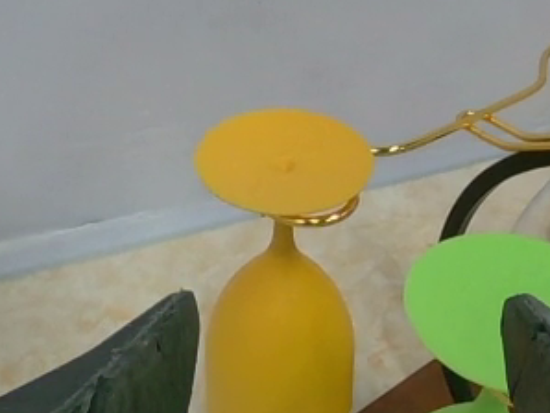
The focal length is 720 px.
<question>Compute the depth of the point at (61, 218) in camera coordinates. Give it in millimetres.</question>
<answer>619 millimetres</answer>
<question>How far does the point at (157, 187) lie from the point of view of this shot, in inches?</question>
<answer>24.8 inches</answer>
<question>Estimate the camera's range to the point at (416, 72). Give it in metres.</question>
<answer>0.641 metres</answer>
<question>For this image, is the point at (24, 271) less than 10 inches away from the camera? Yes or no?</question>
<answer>no</answer>
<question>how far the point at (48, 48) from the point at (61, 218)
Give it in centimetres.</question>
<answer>15.8 centimetres</answer>
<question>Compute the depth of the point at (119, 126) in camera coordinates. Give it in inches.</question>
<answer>22.8 inches</answer>
